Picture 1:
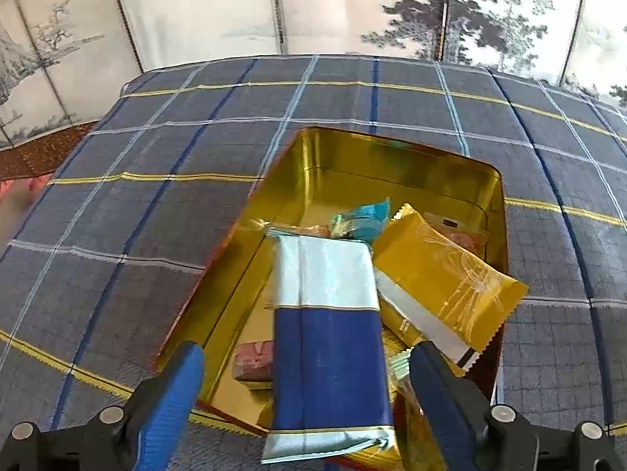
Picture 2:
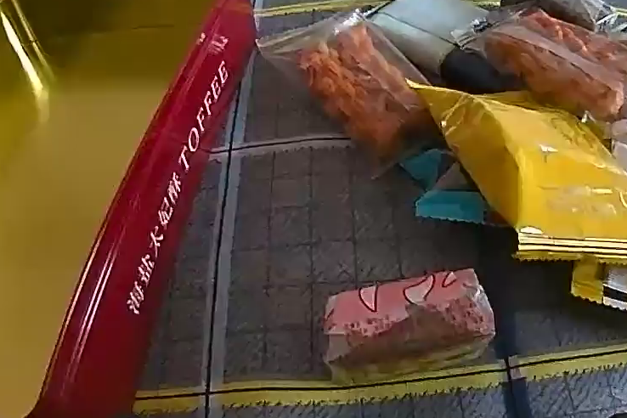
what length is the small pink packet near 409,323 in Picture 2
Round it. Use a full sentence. The overall length of the small pink packet near 409,323 in Picture 2 works out to 5 cm.
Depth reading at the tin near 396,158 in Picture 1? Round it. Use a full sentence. The tin near 396,158 in Picture 1 lies at roughly 27 cm from the camera.
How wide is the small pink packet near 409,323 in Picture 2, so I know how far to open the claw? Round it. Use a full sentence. In reality, the small pink packet near 409,323 in Picture 2 is 3 cm wide.
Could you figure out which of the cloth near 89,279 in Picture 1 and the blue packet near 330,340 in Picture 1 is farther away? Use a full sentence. Of the cloth near 89,279 in Picture 1 and the blue packet near 330,340 in Picture 1, the more distant from the viewpoint is the cloth.
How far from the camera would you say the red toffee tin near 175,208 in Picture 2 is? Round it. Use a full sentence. In camera coordinates, the red toffee tin near 175,208 in Picture 2 has a depth of 19 cm.
